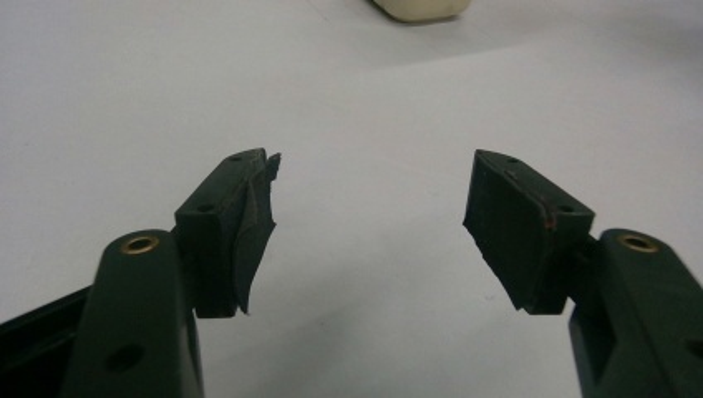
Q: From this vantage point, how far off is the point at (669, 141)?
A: 23.3 centimetres, roughly.
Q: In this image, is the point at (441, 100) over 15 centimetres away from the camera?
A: Yes.
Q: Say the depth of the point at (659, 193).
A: That's 19.9 centimetres.
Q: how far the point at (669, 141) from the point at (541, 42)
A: About 12.7 centimetres apart.
